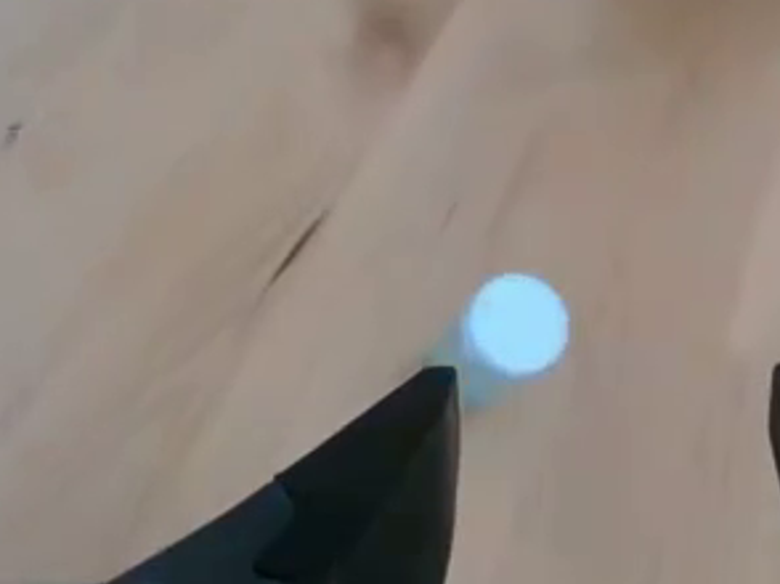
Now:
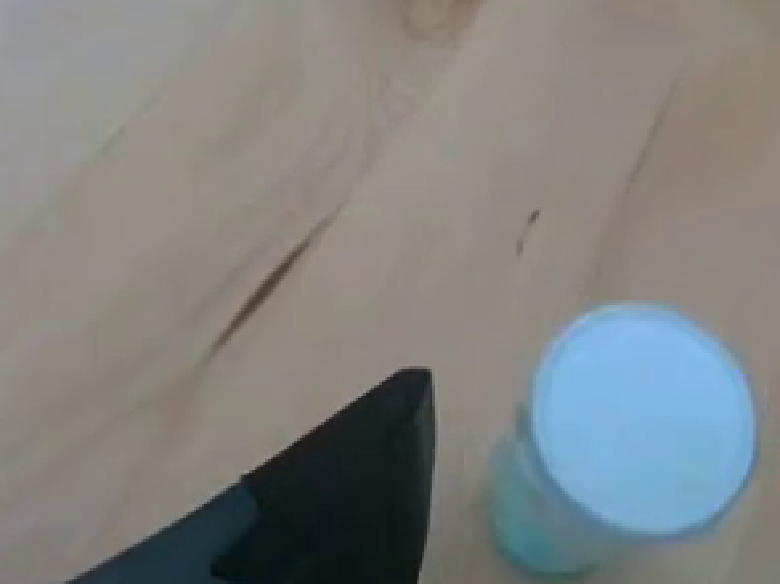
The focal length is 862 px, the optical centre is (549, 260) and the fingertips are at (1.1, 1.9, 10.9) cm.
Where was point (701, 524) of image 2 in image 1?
[550, 370]
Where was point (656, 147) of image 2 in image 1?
[529, 162]
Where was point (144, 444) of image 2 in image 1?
[213, 376]
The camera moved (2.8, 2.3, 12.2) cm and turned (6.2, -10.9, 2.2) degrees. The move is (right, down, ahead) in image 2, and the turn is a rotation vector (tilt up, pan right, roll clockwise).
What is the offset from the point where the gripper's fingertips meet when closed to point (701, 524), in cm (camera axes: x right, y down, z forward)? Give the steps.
Same point in image 1: (550, 370)
Lens distortion: too large to triangulate
Depth by eye ≈ 9.6 cm
Right of the camera = (x − centre x) × depth / focal length = (701 − 549) × 9.6 / 862 = 1.7 cm
Down from the camera = (y − centre y) × depth / focal length = (524 − 260) × 9.6 / 862 = 2.9 cm
From the fingertips = (right, down, depth) − fingertips = (1.7, 2.9, 9.6) − (1.1, 1.9, 10.9) = (0.6, 1.0, -1.3) cm
Between the fingers? yes
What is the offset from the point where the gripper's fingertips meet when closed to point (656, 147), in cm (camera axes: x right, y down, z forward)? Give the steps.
Same point in image 1: (529, 162)
Lens distortion: small
With the camera's turn undone = (529, 162) rotated by (-6.2, 10.9, -2.2) degrees = (692, 253)
Parallax in y = 253 − 147 = 106 px
Pixels from centre = 253 − 260 = -7 px
Depth = (focal length × move down − pixels from centre × move ahead) / parallax = (862 × 2.3 − (-7) × 12.2) / 106 = (1982.6 − (-85.4)) / 106 = 2068 / 106 = 19.5 cm
Right of the camera = (x − centre x) × depth / focal length = (656 − 549) × 19.5 / 862 = 2.4 cm
Down from the camera = (y − centre y) × depth / focal length = (147 − 260) × 19.5 / 862 = -2.6 cm
From the fingertips = (right, down, depth) − fingertips = (2.4, -2.6, 19.5) − (1.1, 1.9, 10.9) = (1.3, -4.5, 8.6) cm
Between the fingers? no
